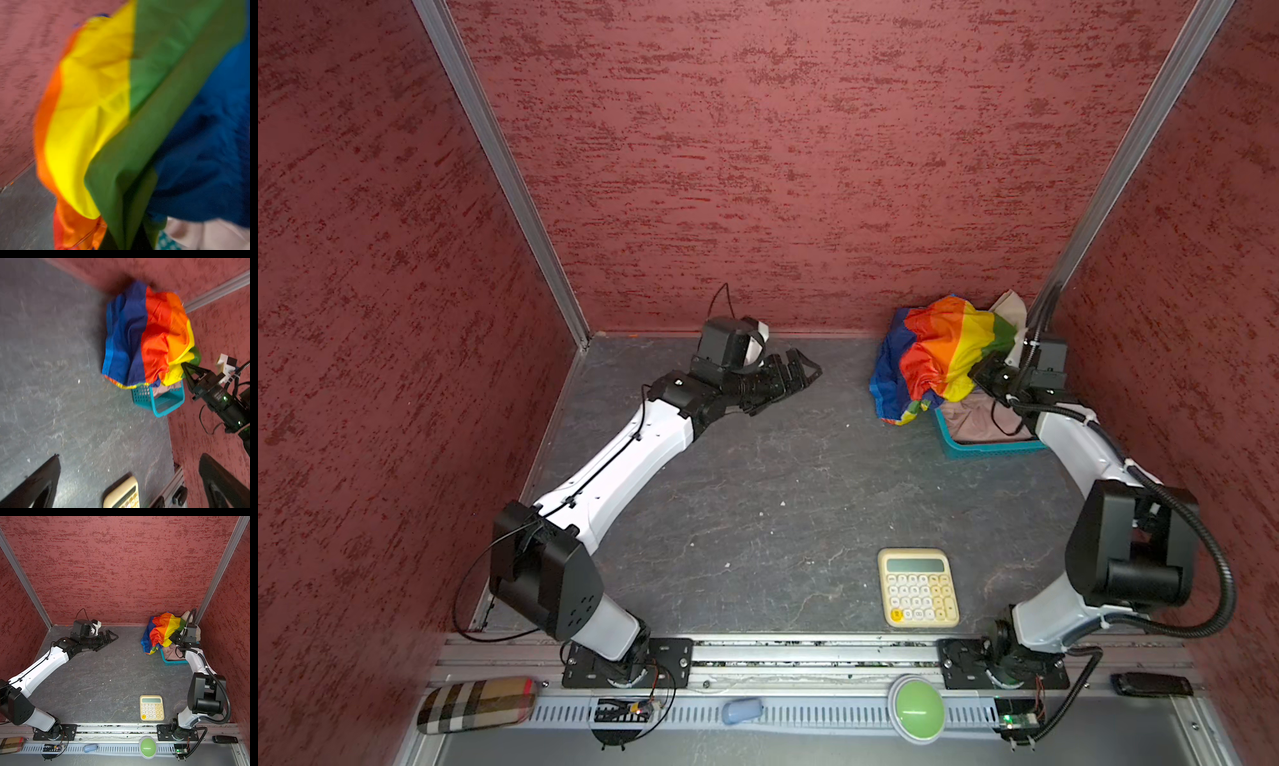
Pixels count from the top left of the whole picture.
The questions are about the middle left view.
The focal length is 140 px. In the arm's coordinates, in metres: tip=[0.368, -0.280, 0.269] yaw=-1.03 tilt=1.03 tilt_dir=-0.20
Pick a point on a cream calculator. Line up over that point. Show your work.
Cream calculator: at (121, 494)
Going straight down, the gripper lands at: (23, 433)
Offset right in the picture ≈ 0.241 m
Offset up in the picture ≈ -0.170 m
Picture right, in the arm's axes = (cos(yaw), sin(yaw)) = (cos(-1.03), sin(-1.03)) = (0.515, -0.857)
Picture up, in the arm's axes = (-sin(yaw), cos(yaw)) = (0.857, 0.515)
Move = offset right × picture right + offset up × picture up = 0.241 × (0.515, -0.857) + (-0.170) × (0.857, 0.515) = (-0.022, -0.294) m
Target = tip + move = (0.368, -0.280) + (-0.022, -0.294) = (0.346, -0.574) m
Length of the move = √((-0.022)² + (-0.294)²) = 0.295 m
Lined up before moving (within 0.02 m)? 0.295 ≥ 0.02, so no
